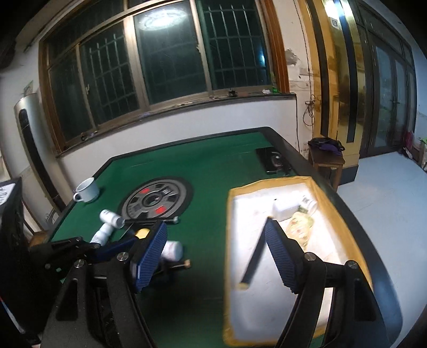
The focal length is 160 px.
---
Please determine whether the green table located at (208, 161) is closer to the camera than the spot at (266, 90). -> yes
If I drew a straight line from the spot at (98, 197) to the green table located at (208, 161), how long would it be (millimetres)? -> Around 431 mm.
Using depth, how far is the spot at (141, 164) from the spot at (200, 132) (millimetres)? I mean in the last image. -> 843 mm
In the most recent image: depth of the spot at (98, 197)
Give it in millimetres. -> That's 490 mm.
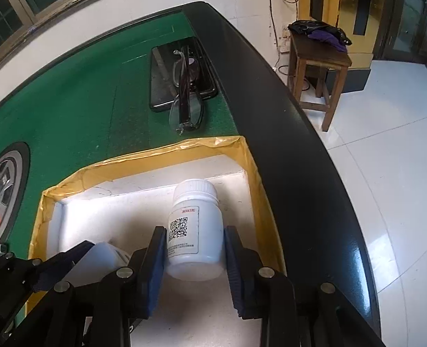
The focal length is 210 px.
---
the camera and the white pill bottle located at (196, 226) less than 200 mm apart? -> yes
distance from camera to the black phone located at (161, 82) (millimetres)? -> It's 245 mm away.
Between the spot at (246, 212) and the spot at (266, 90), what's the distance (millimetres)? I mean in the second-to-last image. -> It's about 1378 mm.
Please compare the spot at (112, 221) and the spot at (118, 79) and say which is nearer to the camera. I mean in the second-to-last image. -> Should be the spot at (112, 221).
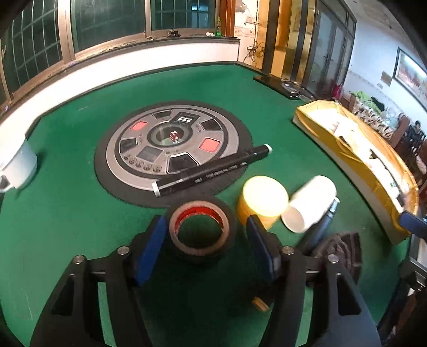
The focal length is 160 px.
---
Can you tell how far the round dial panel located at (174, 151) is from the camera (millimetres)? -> Somewhere near 201 mm.
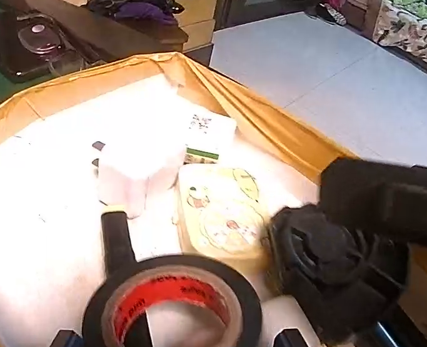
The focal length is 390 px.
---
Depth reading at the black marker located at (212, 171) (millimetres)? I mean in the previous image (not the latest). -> Roughly 169 mm.
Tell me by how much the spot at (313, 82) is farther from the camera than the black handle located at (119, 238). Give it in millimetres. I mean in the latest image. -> Something like 2141 mm.
